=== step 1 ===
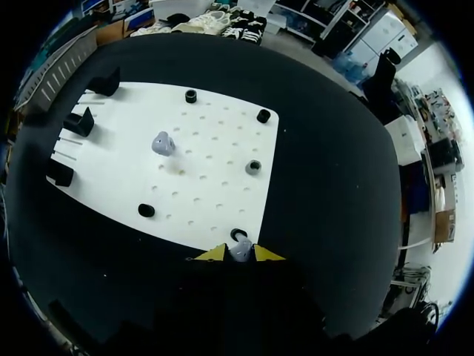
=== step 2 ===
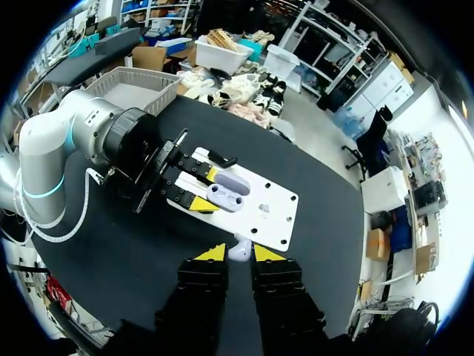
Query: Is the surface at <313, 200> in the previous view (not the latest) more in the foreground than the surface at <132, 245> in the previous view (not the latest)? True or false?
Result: False
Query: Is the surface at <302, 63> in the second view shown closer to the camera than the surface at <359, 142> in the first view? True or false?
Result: False
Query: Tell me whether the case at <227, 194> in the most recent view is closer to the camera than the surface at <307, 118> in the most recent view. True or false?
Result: True
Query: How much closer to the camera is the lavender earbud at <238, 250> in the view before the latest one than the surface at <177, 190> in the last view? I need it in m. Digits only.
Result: 0.085
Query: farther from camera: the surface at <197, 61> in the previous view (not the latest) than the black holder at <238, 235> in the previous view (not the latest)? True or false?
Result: True
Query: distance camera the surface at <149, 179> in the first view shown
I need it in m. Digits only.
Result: 0.122
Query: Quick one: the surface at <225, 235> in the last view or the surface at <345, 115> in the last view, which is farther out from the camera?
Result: surface at <345, 115> in the last view
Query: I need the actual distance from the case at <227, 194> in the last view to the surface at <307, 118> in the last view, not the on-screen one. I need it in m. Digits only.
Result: 2.368
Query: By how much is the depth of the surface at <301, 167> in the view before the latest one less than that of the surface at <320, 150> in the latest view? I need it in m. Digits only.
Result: 1.674
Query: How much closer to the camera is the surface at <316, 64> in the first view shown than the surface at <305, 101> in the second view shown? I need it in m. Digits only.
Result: 0.769
